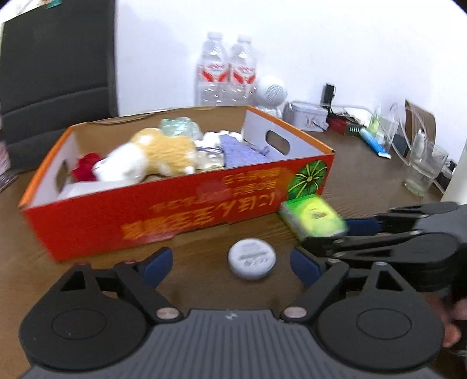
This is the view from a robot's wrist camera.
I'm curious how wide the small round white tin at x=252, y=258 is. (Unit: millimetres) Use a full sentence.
The true width of the small round white tin at x=252, y=258 is 41 millimetres.
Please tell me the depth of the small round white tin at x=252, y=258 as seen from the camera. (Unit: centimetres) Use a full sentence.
The small round white tin at x=252, y=258 has a depth from the camera of 18.0 centimetres.
